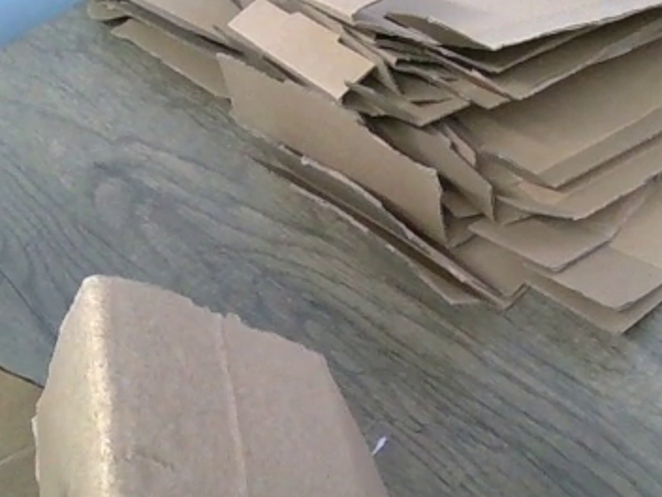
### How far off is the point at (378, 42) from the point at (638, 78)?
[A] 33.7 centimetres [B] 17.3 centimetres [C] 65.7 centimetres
B

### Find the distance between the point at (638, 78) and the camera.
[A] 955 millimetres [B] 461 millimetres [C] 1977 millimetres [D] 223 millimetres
B

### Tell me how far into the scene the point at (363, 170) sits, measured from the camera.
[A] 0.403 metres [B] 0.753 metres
A

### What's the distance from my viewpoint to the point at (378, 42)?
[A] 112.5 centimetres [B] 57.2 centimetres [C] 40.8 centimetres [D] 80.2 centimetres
C

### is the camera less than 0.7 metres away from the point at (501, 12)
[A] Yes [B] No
A

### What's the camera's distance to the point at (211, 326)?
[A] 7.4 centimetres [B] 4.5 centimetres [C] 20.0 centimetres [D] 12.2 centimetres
D

